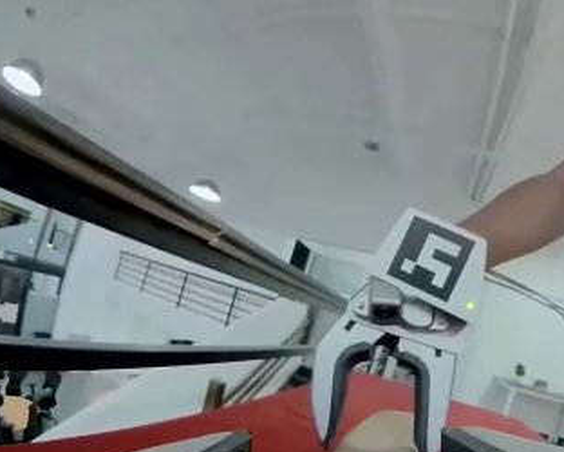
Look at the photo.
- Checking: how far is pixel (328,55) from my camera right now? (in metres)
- Approximately 3.43 metres
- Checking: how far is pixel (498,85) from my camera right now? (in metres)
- Approximately 2.35 metres
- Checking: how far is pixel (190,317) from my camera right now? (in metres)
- Approximately 6.52 metres
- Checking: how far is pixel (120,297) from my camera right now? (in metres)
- Approximately 7.94 metres
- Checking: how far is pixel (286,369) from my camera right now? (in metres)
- Approximately 4.27 metres
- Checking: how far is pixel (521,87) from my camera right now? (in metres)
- Approximately 2.19 metres
